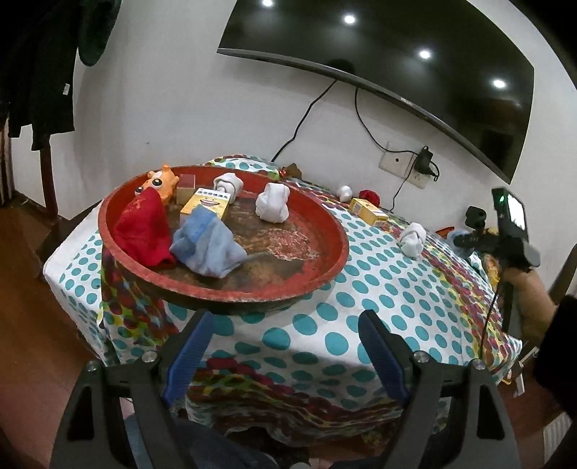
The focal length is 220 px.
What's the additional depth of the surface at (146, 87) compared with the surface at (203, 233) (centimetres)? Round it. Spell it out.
Twenty-nine centimetres
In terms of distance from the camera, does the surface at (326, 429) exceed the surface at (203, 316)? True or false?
True
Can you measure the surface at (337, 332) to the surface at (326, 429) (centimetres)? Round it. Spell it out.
Twenty-four centimetres
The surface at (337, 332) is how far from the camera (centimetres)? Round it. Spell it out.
Twenty centimetres
